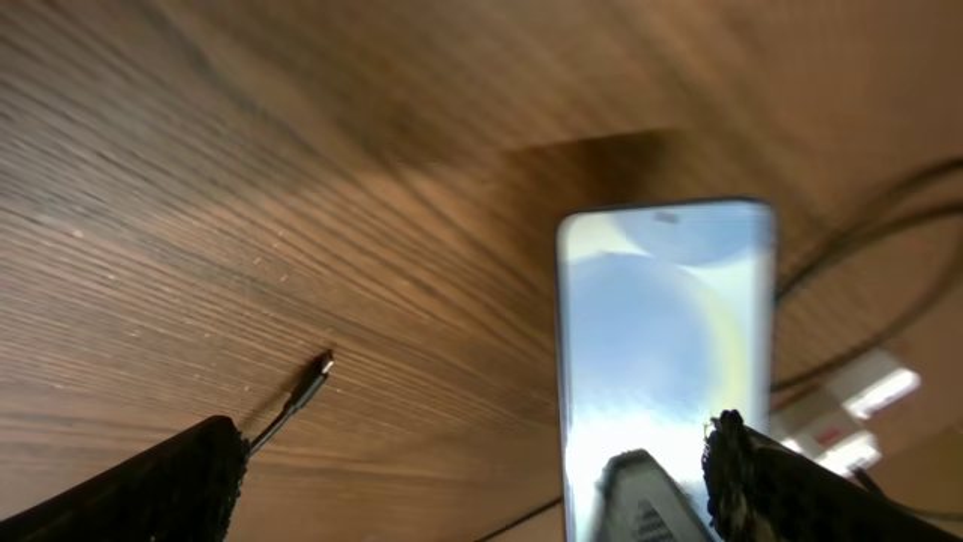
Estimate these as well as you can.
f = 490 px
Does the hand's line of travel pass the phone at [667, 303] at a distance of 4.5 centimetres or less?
No
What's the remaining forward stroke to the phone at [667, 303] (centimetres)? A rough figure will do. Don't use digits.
Seven centimetres
